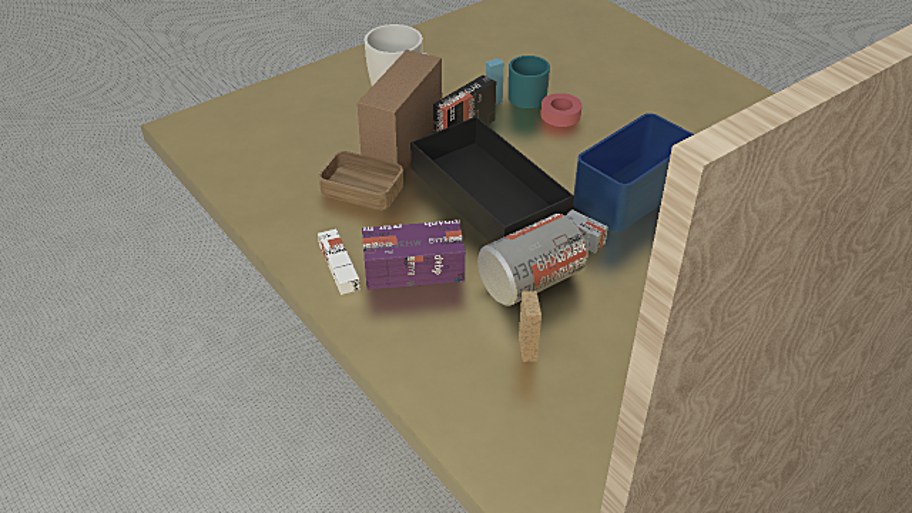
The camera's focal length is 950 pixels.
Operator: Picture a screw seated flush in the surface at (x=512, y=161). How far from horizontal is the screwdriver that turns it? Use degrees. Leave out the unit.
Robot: 1
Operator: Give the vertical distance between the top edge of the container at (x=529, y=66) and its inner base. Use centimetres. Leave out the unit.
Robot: 5.1
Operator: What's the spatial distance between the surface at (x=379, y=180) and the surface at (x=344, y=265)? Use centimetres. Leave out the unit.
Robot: 18.6
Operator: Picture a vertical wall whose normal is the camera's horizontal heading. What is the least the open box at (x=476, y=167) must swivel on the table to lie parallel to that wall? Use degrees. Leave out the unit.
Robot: 55
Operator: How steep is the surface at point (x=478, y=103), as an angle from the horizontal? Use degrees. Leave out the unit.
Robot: 89
